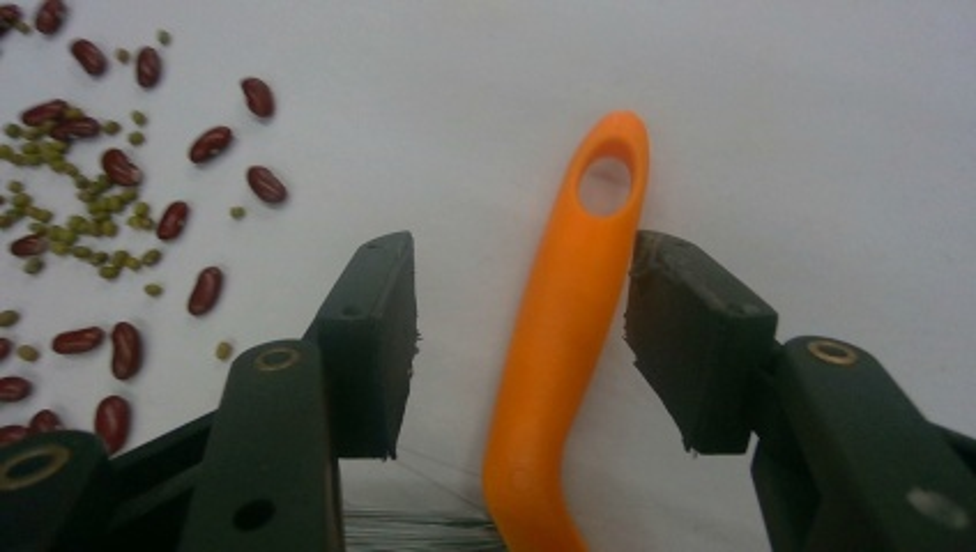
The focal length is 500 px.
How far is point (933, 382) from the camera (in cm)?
13.2
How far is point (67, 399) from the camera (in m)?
0.145
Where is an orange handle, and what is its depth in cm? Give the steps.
Position in the image: (565, 311)
Endpoints: (516, 322), (606, 337)
Size in the image = sqrt((606 - 516)^2 + (337 - 322)^2) = 91 px
Physical size ≈ 2.4 cm
Distance = focal length * physical size / size in the image = 500 * 2.4 / 91 = 13.2 cm
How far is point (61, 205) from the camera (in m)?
0.165
